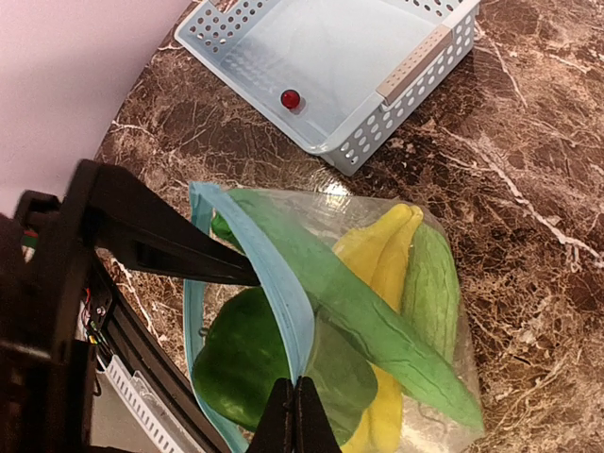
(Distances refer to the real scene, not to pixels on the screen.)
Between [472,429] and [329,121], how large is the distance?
12.20 inches

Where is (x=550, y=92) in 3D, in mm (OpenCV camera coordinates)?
(238, -125, 215)

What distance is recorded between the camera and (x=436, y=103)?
0.27 meters

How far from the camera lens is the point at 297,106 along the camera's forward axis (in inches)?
12.88

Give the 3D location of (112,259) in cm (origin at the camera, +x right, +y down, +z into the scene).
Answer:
(-27.1, 4.8, 43.4)

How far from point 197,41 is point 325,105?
199mm

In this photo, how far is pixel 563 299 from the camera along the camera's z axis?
189mm

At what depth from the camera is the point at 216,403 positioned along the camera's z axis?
0.13 meters

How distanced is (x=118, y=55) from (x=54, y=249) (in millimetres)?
575

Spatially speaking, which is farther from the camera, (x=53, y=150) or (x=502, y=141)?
(x=53, y=150)

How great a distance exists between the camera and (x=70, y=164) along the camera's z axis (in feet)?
1.71

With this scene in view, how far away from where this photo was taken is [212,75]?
40.8cm

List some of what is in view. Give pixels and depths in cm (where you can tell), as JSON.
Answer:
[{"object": "dark green bell pepper", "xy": [235, 354], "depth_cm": 13.6}, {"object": "light-blue zipper", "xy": [274, 274], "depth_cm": 10.8}, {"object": "small red ball", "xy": [290, 99], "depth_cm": 31.7}, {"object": "light-blue slotted basket", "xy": [330, 56], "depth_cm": 32.2}, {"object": "yellow banana", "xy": [377, 264]}]

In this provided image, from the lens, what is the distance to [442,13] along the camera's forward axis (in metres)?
0.25

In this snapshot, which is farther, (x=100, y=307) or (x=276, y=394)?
(x=100, y=307)

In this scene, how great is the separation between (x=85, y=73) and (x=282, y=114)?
416 mm

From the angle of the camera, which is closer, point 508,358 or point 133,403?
point 508,358

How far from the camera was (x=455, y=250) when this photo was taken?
0.24 meters
